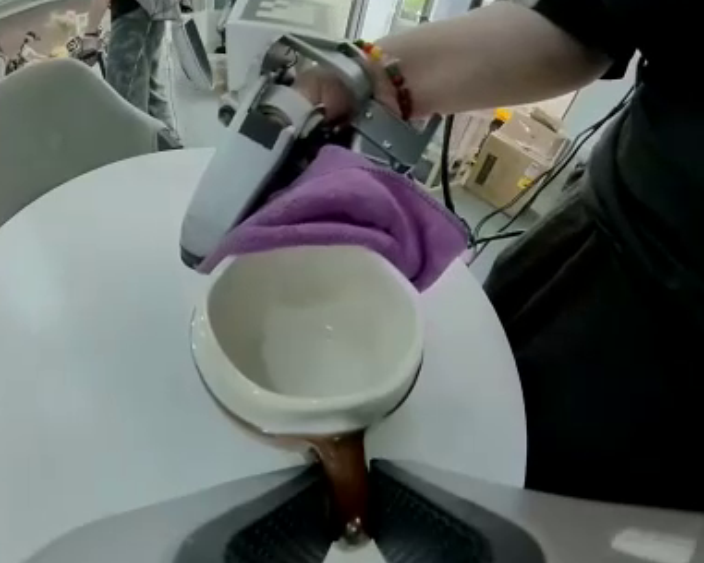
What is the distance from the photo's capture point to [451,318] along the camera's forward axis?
0.233m

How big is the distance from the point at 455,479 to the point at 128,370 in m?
0.186

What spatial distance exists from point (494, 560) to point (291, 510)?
60mm

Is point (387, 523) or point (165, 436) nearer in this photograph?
point (387, 523)

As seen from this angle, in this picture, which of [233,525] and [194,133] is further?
[194,133]

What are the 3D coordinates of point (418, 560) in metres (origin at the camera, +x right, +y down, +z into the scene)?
(0.023, 0.088, 0.062)

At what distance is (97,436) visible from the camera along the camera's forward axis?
0.354ft

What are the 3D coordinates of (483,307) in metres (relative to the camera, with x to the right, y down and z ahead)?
(0.124, 0.022, 0.251)

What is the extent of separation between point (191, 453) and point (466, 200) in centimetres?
240.8

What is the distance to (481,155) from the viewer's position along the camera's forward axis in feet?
6.779

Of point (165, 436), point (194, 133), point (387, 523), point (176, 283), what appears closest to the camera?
point (387, 523)

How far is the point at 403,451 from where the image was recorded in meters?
0.151

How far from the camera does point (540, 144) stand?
2045mm

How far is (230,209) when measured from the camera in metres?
0.131

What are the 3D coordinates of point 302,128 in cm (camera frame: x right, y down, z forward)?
(-2.5, -8.2, 14.1)

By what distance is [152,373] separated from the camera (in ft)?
0.466

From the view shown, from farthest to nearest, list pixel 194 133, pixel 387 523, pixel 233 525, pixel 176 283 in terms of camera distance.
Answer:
pixel 194 133, pixel 176 283, pixel 387 523, pixel 233 525

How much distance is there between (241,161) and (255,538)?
151mm

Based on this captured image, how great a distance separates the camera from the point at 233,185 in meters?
0.130

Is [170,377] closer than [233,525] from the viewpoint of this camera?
No

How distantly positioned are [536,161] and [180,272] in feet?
7.972

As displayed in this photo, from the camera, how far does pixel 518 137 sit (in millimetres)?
2086
